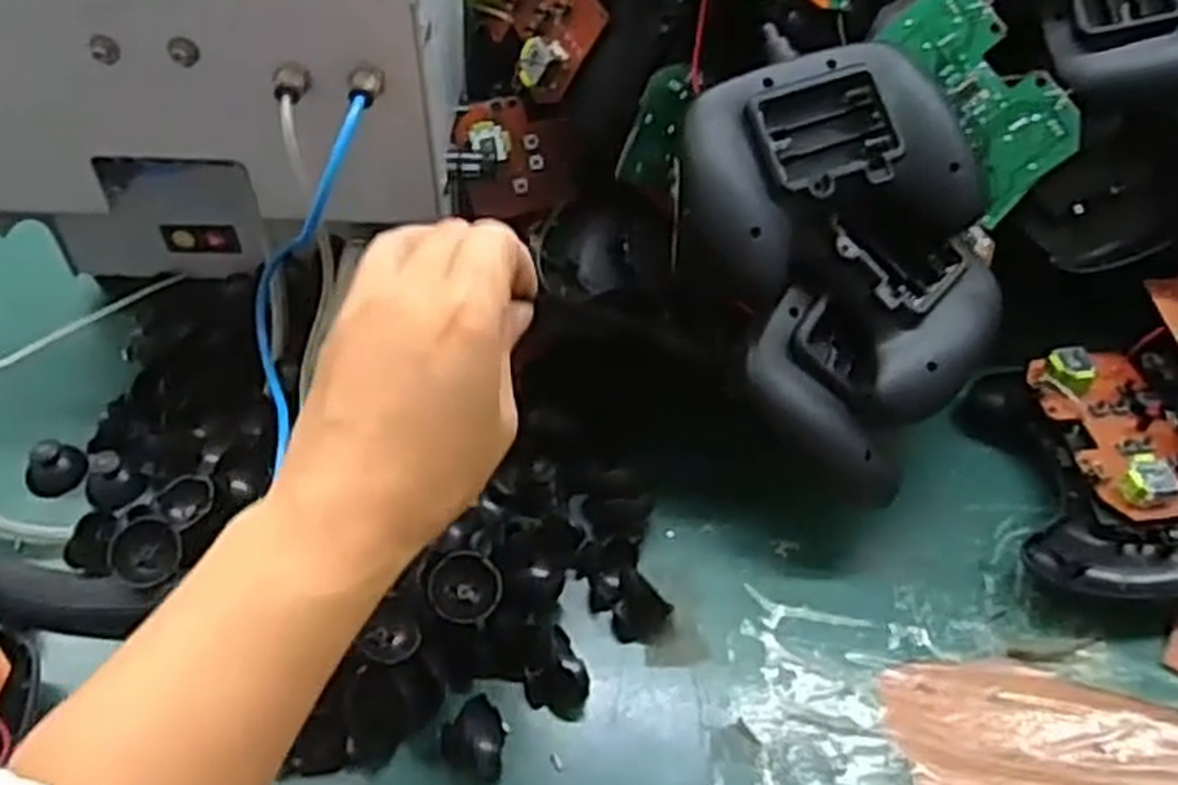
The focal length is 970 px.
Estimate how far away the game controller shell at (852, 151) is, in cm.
40.9
